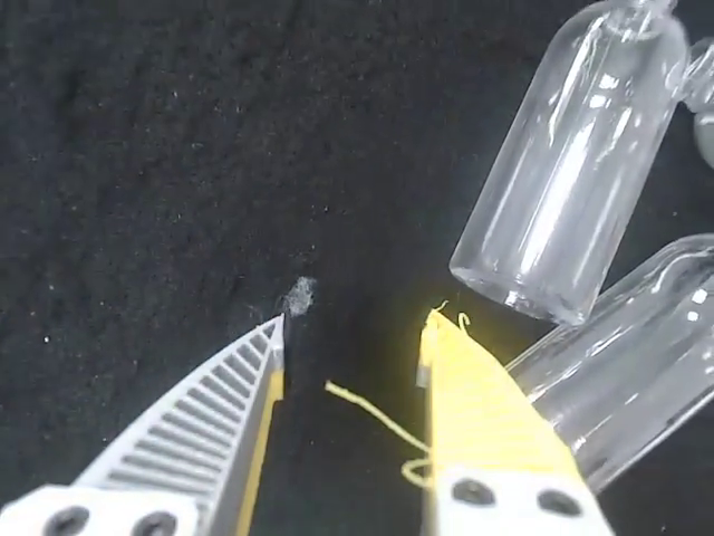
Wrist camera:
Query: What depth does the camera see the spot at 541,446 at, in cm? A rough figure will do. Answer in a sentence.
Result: From the viewpoint of this photo, the spot at 541,446 is 9 cm away.
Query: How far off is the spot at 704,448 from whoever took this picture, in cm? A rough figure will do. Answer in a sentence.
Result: In this image, the depth of the spot at 704,448 is roughly 18 cm.
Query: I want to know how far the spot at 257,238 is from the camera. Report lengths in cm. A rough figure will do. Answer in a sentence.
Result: The range from the camera to the spot at 257,238 is 16 cm.
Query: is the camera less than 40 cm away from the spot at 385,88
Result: yes
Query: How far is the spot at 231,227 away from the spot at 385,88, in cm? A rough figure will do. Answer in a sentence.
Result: Taking depth into account, the spot at 231,227 and the spot at 385,88 are 7 cm apart.
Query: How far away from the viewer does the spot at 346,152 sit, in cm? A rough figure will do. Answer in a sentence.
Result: The spot at 346,152 sits 16 cm from the camera.
